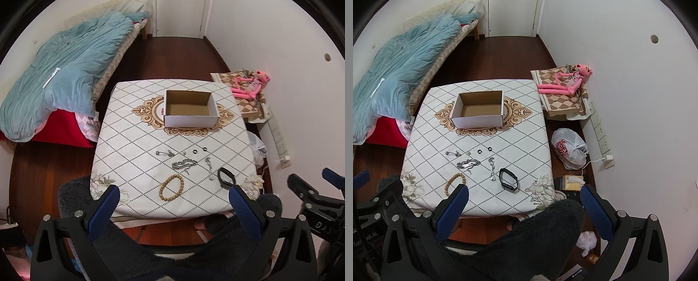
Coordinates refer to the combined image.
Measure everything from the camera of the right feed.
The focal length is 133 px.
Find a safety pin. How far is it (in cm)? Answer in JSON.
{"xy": [456, 154], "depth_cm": 41.2}
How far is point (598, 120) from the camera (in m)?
0.730
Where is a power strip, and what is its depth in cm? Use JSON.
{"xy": [601, 134], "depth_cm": 71.9}
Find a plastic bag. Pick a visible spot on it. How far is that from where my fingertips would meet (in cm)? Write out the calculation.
Where the fingertips would meet: at (525, 183), depth ≈ 12.9 cm
Plastic bag: at (571, 148), depth ≈ 75.3 cm
Ahead = object depth − fingertip depth = 75.3 − 12.9 = 62.4 cm
Right of the fingertips ≈ 27.4 cm
Down from the fingertips ≈ -2.8 cm
Total distance = √(ahead² + right² + down²) = √(62.4² + 27.4² + (-2.8)²) = 68.2 cm
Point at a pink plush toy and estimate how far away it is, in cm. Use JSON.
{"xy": [575, 84], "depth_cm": 76.3}
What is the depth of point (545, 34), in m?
1.459
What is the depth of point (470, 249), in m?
0.314
